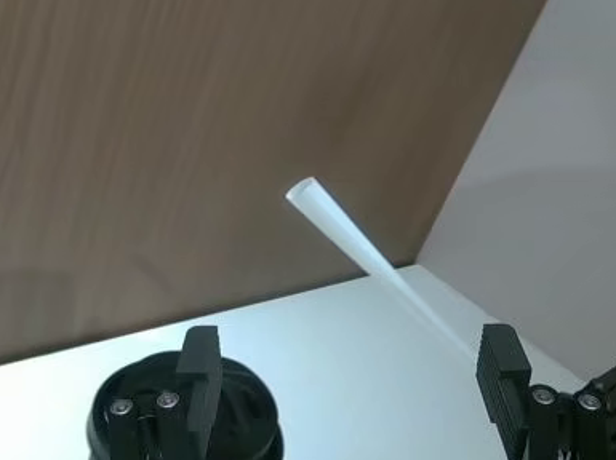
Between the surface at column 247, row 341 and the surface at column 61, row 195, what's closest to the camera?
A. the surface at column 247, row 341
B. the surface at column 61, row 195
B. the surface at column 61, row 195

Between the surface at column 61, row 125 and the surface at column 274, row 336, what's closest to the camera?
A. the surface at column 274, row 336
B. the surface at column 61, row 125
B. the surface at column 61, row 125

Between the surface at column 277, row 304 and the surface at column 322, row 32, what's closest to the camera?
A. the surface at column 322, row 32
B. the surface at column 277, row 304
A. the surface at column 322, row 32

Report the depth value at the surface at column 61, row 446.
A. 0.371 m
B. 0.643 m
A. 0.371 m

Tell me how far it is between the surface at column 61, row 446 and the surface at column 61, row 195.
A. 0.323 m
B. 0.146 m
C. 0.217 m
B. 0.146 m

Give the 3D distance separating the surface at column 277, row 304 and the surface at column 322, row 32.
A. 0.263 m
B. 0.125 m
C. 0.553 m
A. 0.263 m

